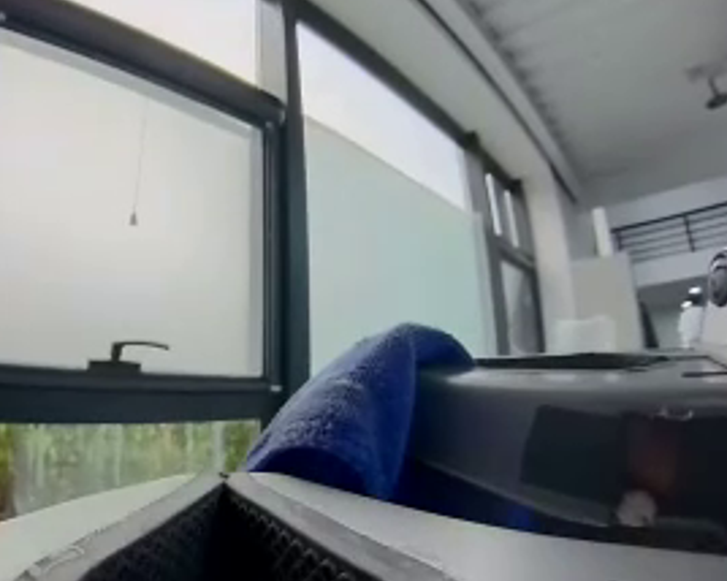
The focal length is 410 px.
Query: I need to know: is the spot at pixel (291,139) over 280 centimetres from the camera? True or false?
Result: False
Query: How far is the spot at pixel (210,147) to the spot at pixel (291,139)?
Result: 25.7 centimetres
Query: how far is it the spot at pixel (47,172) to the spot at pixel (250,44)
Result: 83.7 centimetres
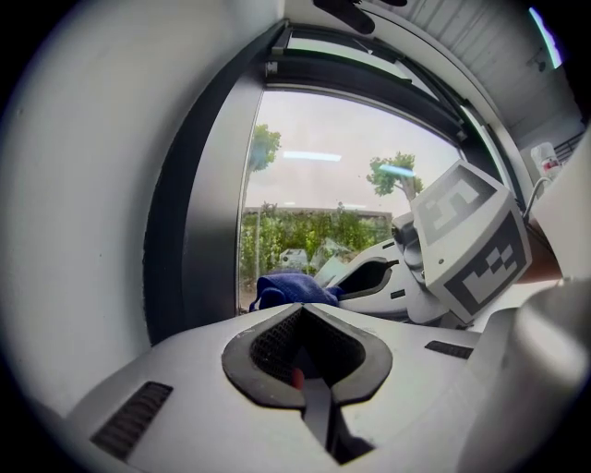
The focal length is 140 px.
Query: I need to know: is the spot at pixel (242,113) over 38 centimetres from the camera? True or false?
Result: False
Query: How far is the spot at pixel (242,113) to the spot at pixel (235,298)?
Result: 28.9 centimetres
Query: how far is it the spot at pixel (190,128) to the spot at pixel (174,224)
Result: 9.9 centimetres
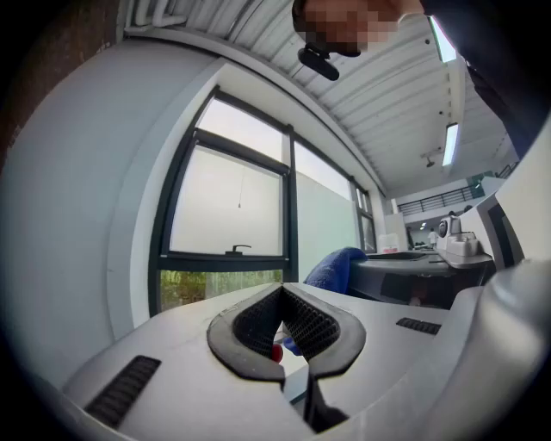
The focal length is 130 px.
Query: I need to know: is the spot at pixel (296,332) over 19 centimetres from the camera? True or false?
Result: False
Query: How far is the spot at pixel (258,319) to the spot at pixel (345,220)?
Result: 201.7 centimetres
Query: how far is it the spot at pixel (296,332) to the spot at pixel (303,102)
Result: 180.9 centimetres
